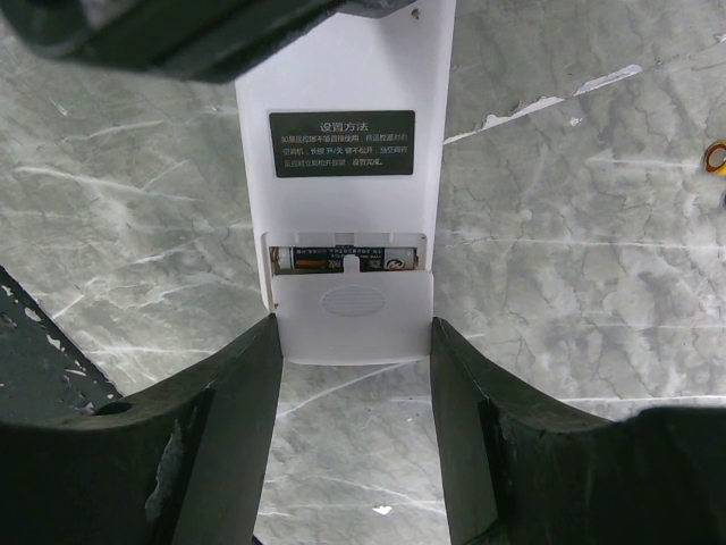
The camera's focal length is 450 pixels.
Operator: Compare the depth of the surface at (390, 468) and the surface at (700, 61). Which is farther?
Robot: The surface at (390, 468).
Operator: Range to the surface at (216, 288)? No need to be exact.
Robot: 6 inches.
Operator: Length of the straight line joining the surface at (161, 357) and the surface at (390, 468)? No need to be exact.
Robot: 5 inches.
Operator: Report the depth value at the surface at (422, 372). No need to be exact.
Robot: 7 inches.
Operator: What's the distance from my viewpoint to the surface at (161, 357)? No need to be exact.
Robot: 7 inches.
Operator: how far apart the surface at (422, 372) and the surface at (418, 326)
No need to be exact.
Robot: 2 inches.
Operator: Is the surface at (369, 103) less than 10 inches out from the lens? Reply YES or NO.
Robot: YES.
